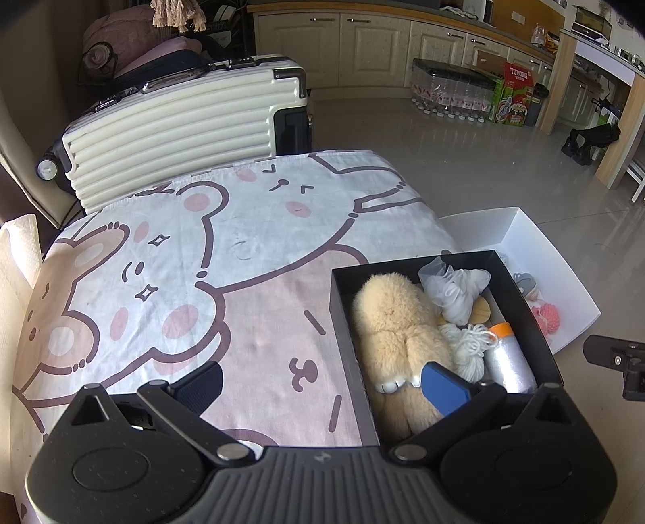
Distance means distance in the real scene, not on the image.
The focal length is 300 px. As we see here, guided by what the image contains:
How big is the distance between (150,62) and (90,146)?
0.28 meters

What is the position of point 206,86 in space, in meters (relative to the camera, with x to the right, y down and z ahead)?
(-0.188, -0.341, 0.380)

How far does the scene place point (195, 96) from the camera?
0.39 metres

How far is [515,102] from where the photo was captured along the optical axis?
1100mm

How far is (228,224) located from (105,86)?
1.823 ft

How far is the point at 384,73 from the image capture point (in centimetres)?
114.0

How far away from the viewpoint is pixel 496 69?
1.08m

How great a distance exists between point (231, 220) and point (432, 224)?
0.998 ft

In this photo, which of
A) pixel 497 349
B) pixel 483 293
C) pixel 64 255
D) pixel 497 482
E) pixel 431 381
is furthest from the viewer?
pixel 64 255

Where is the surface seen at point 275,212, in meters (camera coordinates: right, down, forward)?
(-0.070, -0.123, 0.438)

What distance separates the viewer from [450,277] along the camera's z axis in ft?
0.93

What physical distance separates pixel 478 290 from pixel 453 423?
269 millimetres

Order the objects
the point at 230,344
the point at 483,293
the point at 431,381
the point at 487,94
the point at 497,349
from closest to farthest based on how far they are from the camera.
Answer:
1. the point at 431,381
2. the point at 497,349
3. the point at 230,344
4. the point at 483,293
5. the point at 487,94

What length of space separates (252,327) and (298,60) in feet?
4.13

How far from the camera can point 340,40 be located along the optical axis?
0.97 metres

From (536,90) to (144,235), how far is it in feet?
6.30

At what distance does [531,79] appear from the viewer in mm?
995

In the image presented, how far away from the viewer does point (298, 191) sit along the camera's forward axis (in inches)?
18.51

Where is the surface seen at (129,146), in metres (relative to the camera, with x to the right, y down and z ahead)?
(-0.340, -0.260, 0.405)

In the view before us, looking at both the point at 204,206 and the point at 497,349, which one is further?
the point at 204,206

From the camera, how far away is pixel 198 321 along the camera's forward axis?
328 mm

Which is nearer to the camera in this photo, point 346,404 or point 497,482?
point 497,482

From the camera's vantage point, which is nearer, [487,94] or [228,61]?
[228,61]
